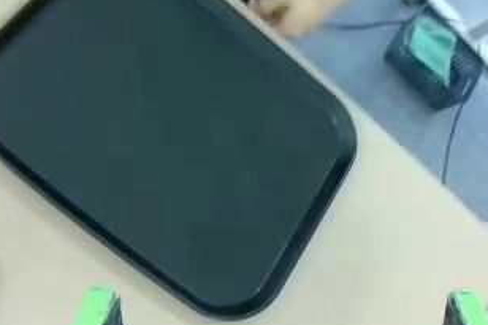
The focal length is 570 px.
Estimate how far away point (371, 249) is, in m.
0.588
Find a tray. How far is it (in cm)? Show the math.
Location: (129, 95)
Opposite edges: (25, 7), (306, 242)
Span in pixels = sqrt((306 - 25)^2 + (242 - 7)^2) = 366 px
Physical span: about 34.7 cm
Depth = focal length * physical span / span in pixels = 570 * 34.7 / 366 = 54.0 cm
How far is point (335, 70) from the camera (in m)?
1.713
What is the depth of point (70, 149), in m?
0.472
